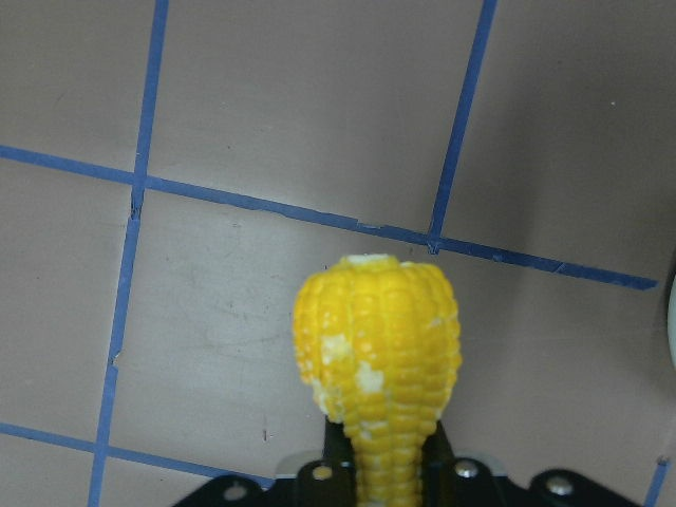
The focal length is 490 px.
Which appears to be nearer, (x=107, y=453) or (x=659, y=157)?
(x=659, y=157)

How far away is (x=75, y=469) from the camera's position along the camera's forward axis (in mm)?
430

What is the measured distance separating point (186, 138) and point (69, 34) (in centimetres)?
11.6

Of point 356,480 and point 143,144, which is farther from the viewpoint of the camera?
point 143,144

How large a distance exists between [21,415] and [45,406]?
0.024m

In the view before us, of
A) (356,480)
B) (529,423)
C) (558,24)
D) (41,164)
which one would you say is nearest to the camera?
(356,480)

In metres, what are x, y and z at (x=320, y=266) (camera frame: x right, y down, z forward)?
(-0.016, 0.009, 0.395)

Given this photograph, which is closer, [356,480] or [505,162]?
[356,480]

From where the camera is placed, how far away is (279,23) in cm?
36.5

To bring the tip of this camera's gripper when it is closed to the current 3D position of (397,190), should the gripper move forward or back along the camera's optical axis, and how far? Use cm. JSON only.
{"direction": "forward", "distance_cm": 22.4}

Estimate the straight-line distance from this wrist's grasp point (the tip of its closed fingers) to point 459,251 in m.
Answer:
0.253

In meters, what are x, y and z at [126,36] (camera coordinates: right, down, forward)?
(-0.162, -0.165, 0.369)

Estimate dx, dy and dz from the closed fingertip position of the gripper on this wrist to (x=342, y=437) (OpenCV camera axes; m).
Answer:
(-0.012, -0.008, -0.026)

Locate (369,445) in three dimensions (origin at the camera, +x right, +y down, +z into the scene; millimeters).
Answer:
(7, 50, 128)

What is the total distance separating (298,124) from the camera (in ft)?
1.238

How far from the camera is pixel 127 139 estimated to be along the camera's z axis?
382mm

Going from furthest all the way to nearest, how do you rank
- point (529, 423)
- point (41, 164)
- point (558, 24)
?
point (529, 423)
point (41, 164)
point (558, 24)

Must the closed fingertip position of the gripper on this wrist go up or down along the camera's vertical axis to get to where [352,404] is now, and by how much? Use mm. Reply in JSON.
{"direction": "up", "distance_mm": 18}

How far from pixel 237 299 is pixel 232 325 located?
0.023 metres

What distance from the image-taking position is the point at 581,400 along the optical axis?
1.345ft

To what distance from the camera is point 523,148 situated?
1.236 feet

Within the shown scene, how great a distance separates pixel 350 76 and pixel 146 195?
18.5cm

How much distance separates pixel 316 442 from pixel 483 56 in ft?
1.112

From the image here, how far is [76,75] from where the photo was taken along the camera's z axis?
1.228ft

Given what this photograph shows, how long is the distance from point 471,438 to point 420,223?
0.191m

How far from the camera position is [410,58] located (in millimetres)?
368

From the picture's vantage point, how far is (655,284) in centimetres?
39.2
